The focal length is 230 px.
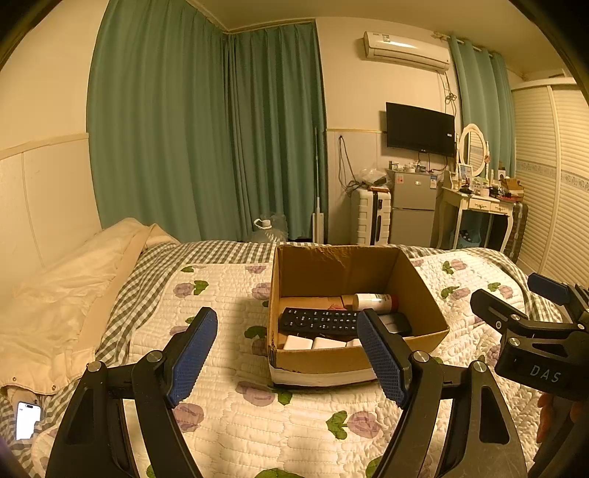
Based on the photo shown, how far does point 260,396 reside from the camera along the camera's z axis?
8.68 inches

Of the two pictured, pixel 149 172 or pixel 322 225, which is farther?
pixel 322 225

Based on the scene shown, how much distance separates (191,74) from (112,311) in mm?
1760

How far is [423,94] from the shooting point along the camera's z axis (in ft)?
5.209

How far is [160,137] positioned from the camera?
43.08 inches

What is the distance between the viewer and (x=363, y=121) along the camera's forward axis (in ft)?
6.152

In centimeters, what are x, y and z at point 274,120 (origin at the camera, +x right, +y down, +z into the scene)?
(-11.7, -133.0, 204.6)

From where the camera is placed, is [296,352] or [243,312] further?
[243,312]

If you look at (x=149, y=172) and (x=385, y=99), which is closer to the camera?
(x=149, y=172)

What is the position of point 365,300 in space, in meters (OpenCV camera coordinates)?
(0.129, 0.082, 0.349)

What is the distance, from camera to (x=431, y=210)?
1684mm

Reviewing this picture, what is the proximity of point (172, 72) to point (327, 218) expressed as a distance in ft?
6.576

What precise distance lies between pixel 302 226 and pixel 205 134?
1.405m

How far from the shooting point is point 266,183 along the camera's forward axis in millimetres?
2360

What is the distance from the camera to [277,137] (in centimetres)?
213.5

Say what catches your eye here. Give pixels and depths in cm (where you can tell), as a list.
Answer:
- lit phone [27,420]
- black remote [318,321]: 32.2 cm
- cream duvet [63,291]
- red cap [394,303]: 34.7 cm
- open cardboard box [353,362]: 21.1 cm

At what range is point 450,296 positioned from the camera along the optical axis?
0.351 meters

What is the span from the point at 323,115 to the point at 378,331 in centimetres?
232.7
